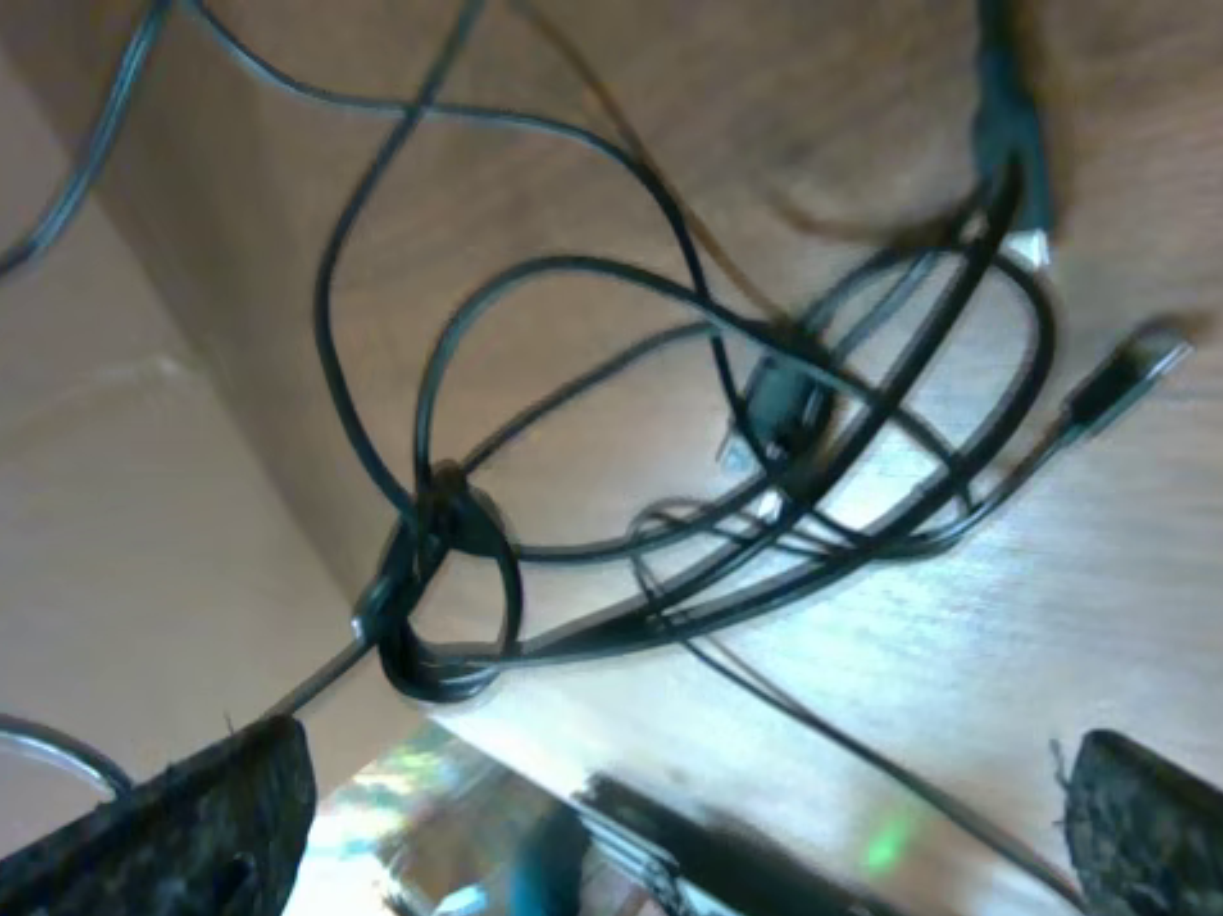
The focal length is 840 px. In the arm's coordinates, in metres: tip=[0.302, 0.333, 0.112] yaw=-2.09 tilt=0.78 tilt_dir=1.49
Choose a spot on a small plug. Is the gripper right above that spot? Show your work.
Small plug: pixel (1157, 347)
Where the gripper would land: (1112, 332)
Gap right in the picture: about 0.008 m
Gap up in the picture: about 0.000 m
Picture right, in the arm's axes = (cos(yaw), sin(yaw)) = (cos(-2.09), sin(-2.09)) = (-0.496, -0.868)
Picture up, in the arm's axes = (-sin(yaw), cos(yaw)) = (0.868, -0.496)
Move = gap right * picture right + gap up * picture up = 0.008 * (-0.496, -0.868) + 0.000 * (0.868, -0.496) = (-0.004, -0.007) m
Target = tip + move = (0.302, 0.333) + (-0.004, -0.007) = (0.298, 0.326) m
Distance to move = sqrt((-0.004)^2 + (-0.007)^2) = 0.008 m
Lined up (within 0.02 m)? 0.008 < 0.02, so yes
